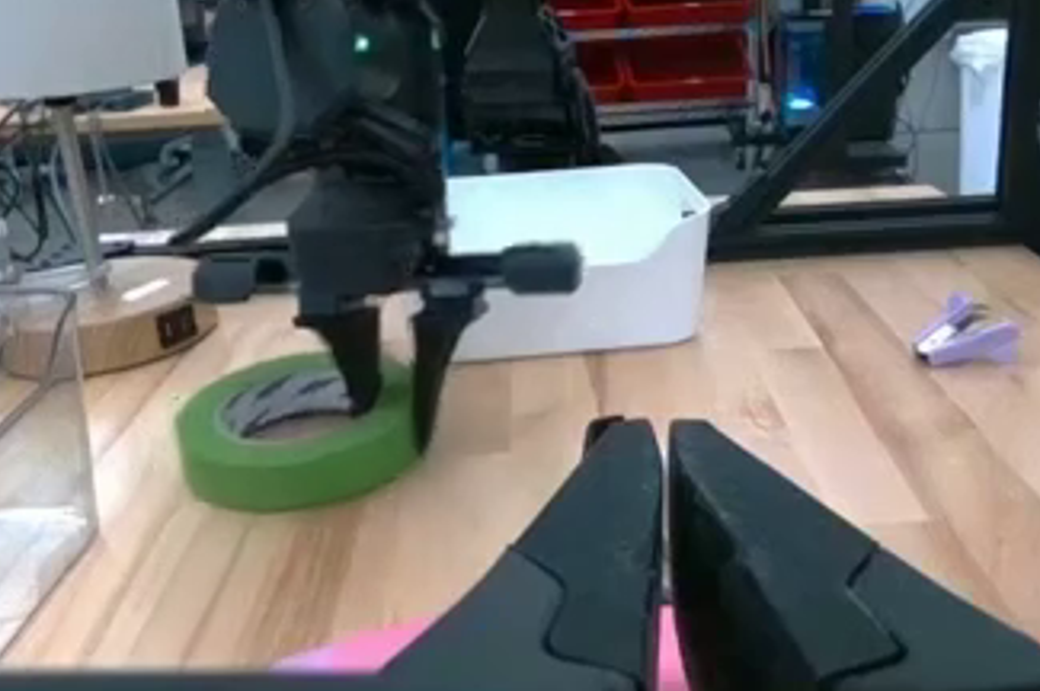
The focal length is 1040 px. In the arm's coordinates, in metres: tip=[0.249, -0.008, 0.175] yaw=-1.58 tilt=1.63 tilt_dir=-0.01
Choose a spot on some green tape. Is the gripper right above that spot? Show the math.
Green tape: at (254, 475)
Spot straight below the gripper: below the image
Gap right in the image ≈ -0.158 m
Gap up in the image ≈ 0.318 m
Image right, in the arm's axes = (cos(yaw), sin(yaw)) = (cos(-1.58), sin(-1.58)) = (-0.009, -1.000)
Image up, in the arm's axes = (-sin(yaw), cos(yaw)) = (1.000, -0.009)
Move = gap right × image right + gap up × image up = -0.158 × (-0.009, -1.000) + 0.318 × (1.000, -0.009) = (0.319, 0.155) m
Goal = tip + move = (0.249, -0.008) + (0.319, 0.155) = (0.568, 0.147) m
Distance to move = √(0.319² + 0.155²) = 0.355 m
Lined up (within 0.02 m)? 0.355 ≥ 0.02, so no
